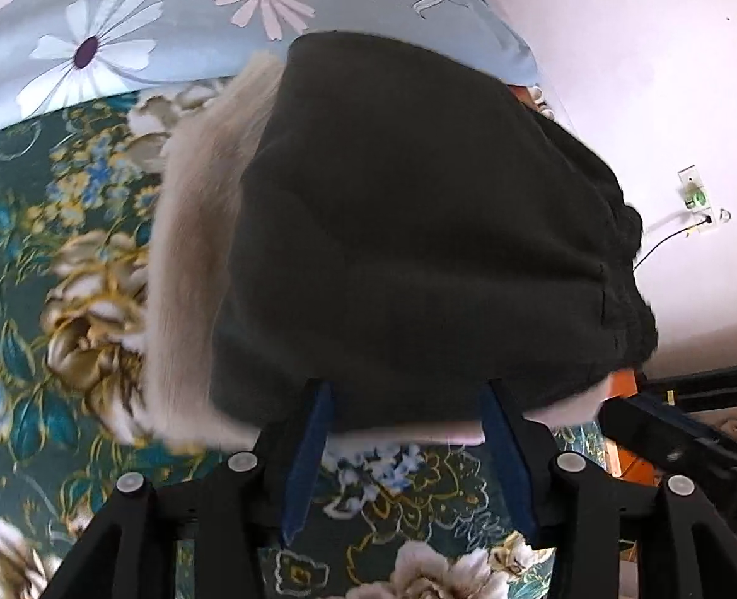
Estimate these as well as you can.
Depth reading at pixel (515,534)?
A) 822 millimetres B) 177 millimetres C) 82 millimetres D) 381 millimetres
D
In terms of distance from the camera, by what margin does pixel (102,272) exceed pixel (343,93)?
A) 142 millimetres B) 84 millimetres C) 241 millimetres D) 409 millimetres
A
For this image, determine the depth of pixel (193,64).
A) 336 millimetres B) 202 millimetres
A
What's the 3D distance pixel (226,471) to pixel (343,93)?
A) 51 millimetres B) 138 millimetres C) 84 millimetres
B
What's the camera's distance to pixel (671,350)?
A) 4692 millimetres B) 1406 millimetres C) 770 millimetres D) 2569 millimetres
B
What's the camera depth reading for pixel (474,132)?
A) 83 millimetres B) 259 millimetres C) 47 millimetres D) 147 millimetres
D
